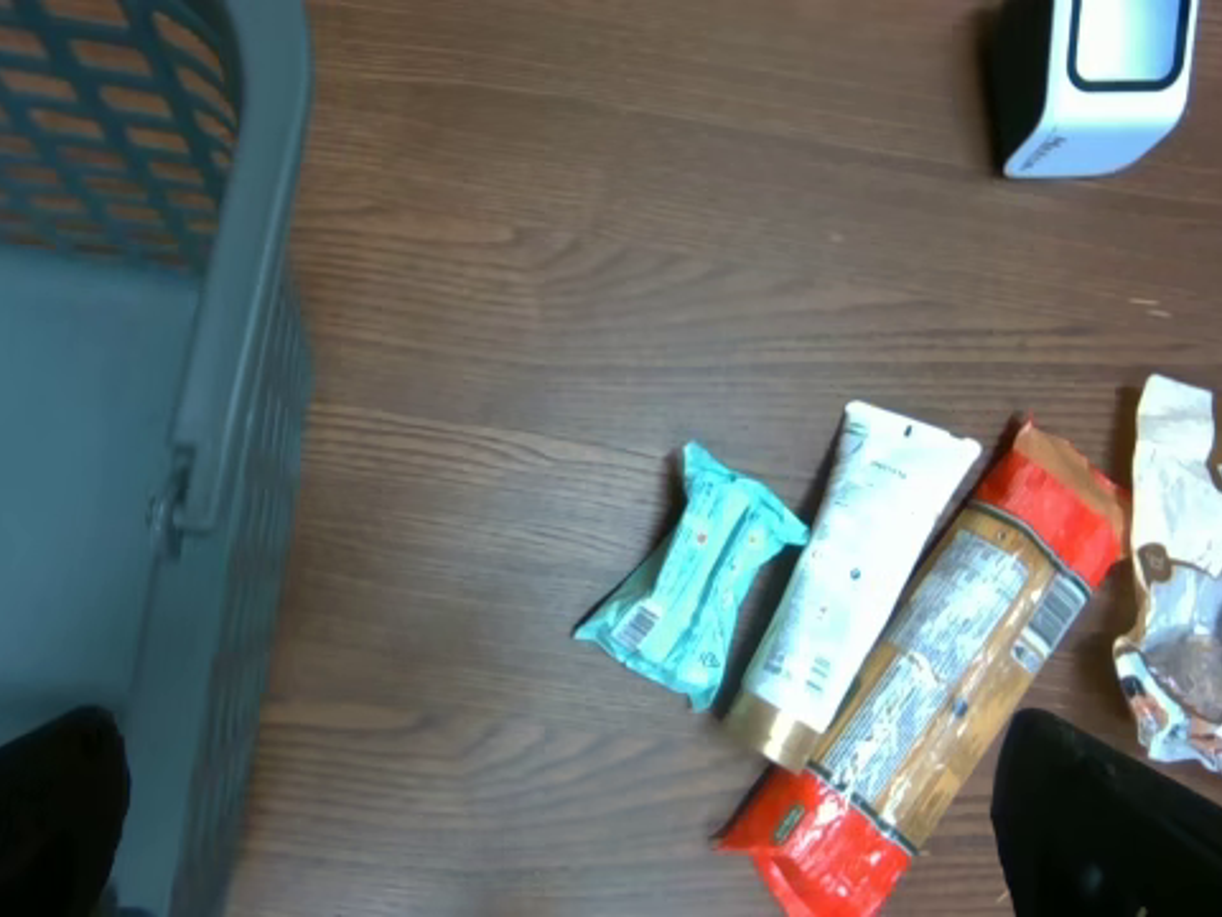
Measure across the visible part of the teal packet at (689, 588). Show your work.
Real span ≈ 12.2 cm
Edges: (639, 674), (753, 481)
Span in the image = sqrt((753 - 639)^2 + (674 - 481)^2) = 224 px
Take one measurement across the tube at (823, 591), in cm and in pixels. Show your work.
Real span ≈ 20.7 cm
Edges: (742, 739), (918, 420)
Span in the image = sqrt((918 - 742)^2 + (739 - 420)^2) = 364 px
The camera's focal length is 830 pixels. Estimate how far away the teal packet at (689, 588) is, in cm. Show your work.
Distance = focal length * real span / span in the image = 830 * 12.2 / 224 = 45.2 cm
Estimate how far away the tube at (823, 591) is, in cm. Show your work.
Distance = focal length * real span / span in the image = 830 * 20.7 / 364 = 47.2 cm
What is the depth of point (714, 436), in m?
0.49
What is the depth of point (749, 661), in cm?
47.0
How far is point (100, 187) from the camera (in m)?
0.37
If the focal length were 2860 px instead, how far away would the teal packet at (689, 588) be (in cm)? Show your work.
Distance = focal length * real span / span in the image = 2860 * 12.2 / 224 = 155.8 cm
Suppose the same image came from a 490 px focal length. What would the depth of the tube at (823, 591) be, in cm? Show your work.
Distance = focal length * real span / span in the image = 490 * 20.7 / 364 = 27.9 cm
